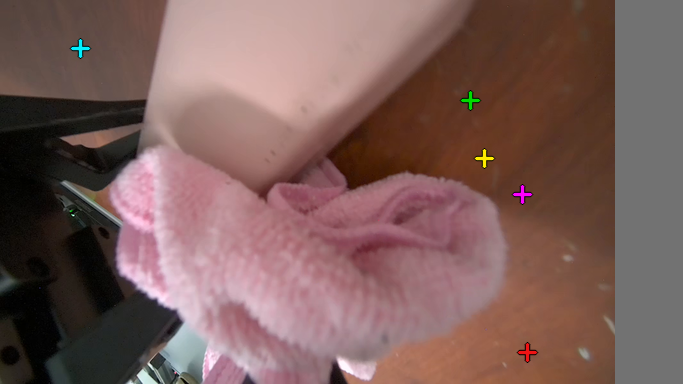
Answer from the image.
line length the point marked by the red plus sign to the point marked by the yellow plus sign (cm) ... 9.7
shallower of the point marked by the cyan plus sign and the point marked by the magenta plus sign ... point marked by the magenta plus sign
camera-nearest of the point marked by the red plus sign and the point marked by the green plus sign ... point marked by the green plus sign
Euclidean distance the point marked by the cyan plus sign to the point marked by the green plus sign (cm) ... 22.5
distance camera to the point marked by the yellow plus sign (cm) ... 7.5
